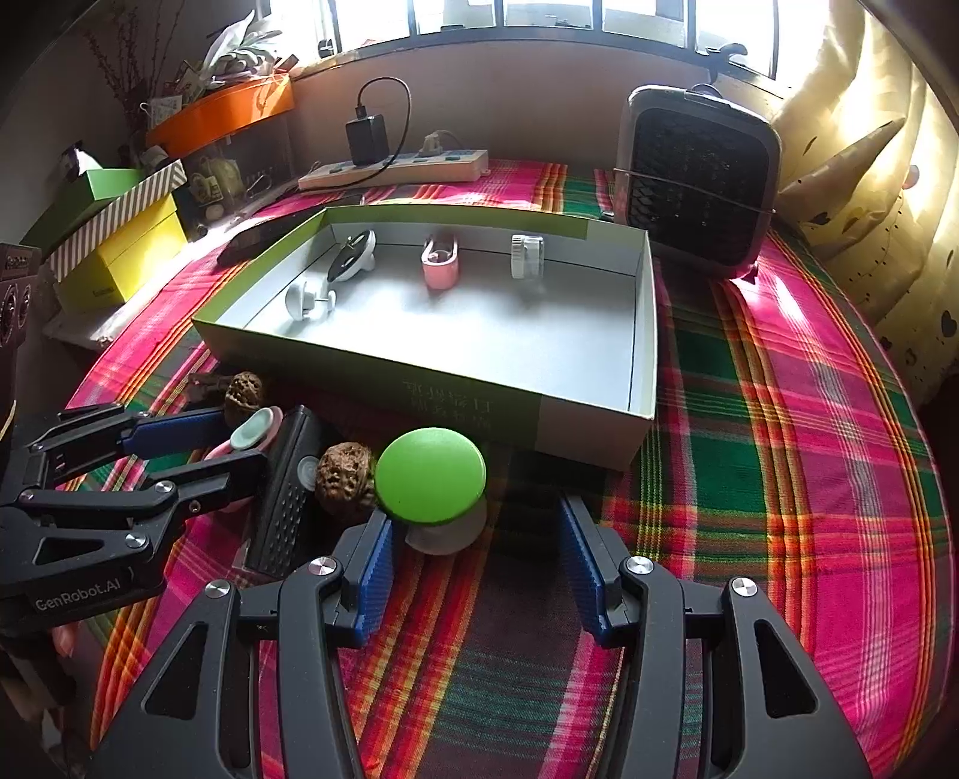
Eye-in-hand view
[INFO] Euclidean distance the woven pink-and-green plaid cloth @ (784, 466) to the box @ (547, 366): 5 inches.
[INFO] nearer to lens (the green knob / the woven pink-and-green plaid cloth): The green knob.
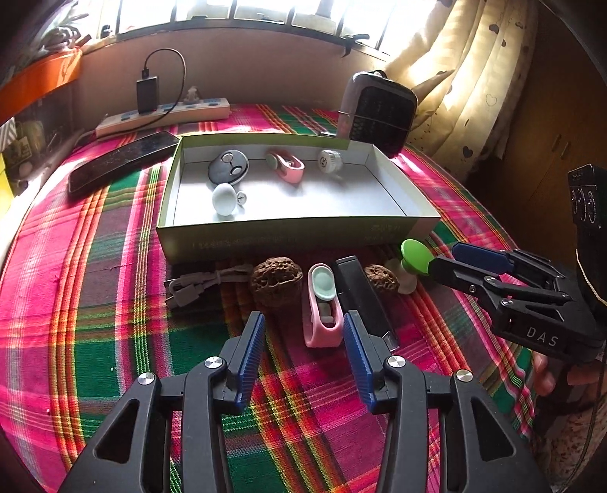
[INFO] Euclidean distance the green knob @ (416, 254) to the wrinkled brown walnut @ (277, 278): 4 inches.
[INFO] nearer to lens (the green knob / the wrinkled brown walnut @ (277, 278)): The wrinkled brown walnut.
